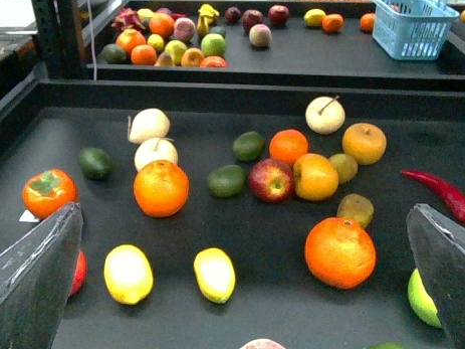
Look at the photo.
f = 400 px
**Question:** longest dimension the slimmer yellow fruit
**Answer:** Approximately 7.9cm.

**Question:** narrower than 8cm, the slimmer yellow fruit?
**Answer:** Yes

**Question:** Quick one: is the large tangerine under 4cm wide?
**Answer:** No

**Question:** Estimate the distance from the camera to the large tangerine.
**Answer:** It's about 55.3cm away.

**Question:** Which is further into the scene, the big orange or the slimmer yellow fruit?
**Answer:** The big orange sits farther back.

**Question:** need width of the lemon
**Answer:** Probably around 6.4cm.

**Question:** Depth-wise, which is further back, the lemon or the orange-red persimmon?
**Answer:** That's the orange-red persimmon.

